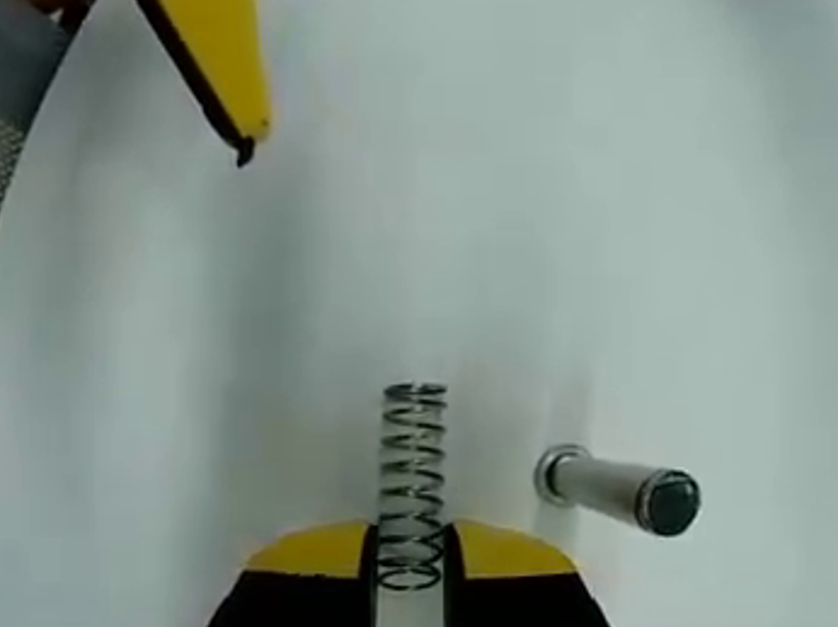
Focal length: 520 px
> What depth would a depth sensor at the camera report for the spring (inches)?
The camera is 4.8 inches from the spring.
> How broad is the spring (inches)?
My estimate is 0.6 inches.
